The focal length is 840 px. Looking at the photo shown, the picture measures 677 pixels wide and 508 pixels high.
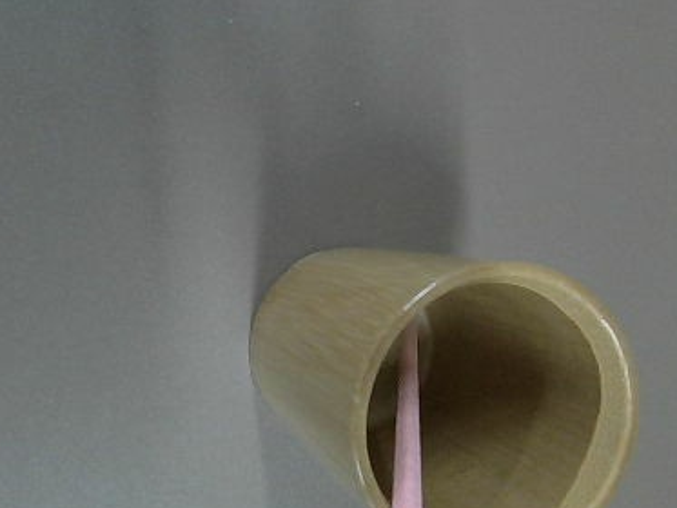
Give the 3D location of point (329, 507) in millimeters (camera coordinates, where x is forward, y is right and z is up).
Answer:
(339, -4, -103)

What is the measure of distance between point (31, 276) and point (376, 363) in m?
0.15

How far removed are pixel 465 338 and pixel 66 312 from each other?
14.9 cm

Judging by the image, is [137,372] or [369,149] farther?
[369,149]

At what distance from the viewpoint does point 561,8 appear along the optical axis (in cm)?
36.2

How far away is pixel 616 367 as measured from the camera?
0.779 ft

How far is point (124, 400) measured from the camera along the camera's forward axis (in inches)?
12.36

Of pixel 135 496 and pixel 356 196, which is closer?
pixel 135 496

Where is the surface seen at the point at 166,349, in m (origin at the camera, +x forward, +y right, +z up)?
(0.318, -0.066, -0.037)

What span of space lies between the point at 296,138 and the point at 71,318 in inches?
4.35

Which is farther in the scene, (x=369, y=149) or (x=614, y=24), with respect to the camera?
(x=614, y=24)

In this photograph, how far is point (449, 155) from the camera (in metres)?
0.35

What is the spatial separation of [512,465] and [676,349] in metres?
0.16

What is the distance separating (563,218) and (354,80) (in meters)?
0.11

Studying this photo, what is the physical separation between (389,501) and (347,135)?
154 millimetres

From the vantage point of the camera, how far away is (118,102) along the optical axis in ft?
1.02

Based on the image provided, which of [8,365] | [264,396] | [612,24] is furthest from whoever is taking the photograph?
[612,24]

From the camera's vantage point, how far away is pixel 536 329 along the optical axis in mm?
268

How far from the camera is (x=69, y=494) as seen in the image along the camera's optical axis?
1.014 ft

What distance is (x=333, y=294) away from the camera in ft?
0.85

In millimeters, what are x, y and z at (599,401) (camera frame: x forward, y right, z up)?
(243, 74, -42)

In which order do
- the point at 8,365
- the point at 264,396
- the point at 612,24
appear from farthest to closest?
the point at 612,24 > the point at 264,396 > the point at 8,365

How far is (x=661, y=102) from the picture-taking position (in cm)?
37.8
